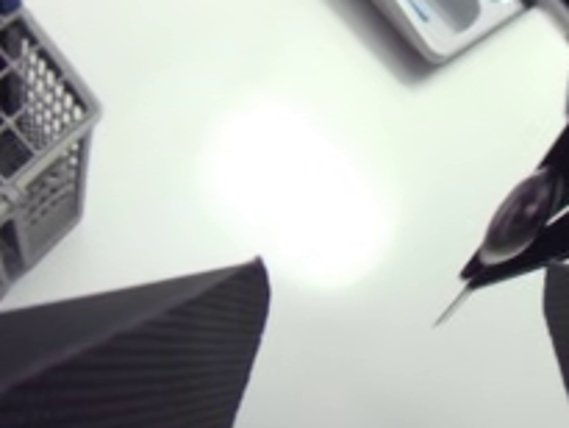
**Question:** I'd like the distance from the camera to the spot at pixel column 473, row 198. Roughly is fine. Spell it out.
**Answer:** Forty-four centimetres

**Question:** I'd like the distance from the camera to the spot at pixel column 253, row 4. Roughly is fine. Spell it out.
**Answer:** Forty-four centimetres

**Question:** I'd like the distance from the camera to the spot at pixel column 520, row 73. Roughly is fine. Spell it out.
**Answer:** Fifty-one centimetres

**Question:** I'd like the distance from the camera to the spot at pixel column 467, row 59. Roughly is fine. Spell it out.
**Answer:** Forty-nine centimetres

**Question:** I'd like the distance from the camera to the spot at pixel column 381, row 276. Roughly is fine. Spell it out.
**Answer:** Forty centimetres

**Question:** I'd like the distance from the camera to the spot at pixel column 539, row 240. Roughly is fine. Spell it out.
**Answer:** Nineteen centimetres

